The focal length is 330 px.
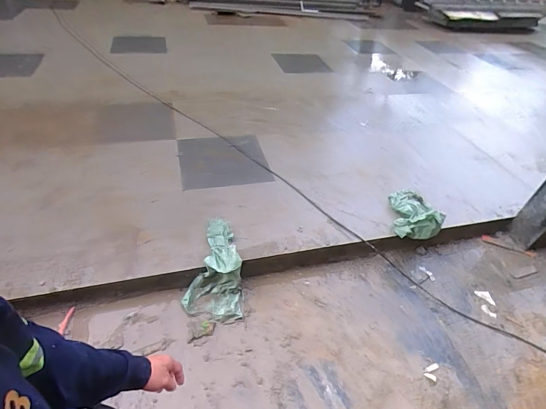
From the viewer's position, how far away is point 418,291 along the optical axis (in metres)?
1.718

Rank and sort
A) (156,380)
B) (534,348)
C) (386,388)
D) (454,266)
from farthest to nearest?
(454,266)
(534,348)
(386,388)
(156,380)

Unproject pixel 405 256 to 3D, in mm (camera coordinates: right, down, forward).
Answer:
(762, 299, 1868)

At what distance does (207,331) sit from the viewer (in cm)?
145.2

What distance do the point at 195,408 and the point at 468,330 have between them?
1.295 m

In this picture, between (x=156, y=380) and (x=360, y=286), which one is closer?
(x=156, y=380)

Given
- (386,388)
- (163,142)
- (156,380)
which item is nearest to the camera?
(156,380)

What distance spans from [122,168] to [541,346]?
2.357 metres

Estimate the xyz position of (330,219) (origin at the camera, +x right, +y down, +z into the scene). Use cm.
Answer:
(34.0, 9.0, 192.1)

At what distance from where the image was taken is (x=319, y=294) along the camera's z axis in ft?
5.403

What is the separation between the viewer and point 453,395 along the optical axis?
134.0cm

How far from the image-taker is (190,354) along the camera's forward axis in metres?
1.381

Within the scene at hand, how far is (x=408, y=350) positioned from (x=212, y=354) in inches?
34.51

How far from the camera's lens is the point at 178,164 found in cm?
200.2

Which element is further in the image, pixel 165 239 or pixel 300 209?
pixel 300 209

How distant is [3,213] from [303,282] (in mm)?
1593

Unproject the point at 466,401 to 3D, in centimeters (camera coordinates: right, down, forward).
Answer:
(78.7, 80.3, 132.9)

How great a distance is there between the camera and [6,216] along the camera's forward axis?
5.488ft

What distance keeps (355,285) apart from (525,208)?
3.471ft

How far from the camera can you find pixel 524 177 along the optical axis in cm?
220.3

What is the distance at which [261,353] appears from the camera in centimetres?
141.3

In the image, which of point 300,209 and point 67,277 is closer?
point 67,277

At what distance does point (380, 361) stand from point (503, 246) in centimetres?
114.6
